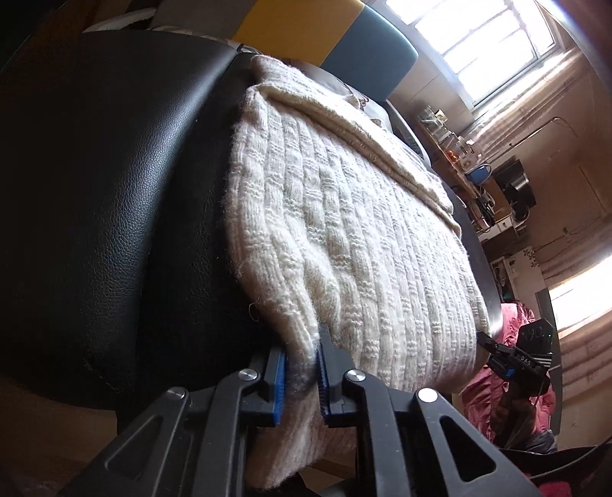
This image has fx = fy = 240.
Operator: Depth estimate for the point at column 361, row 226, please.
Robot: 182 millimetres
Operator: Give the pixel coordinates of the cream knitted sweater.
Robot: column 344, row 213
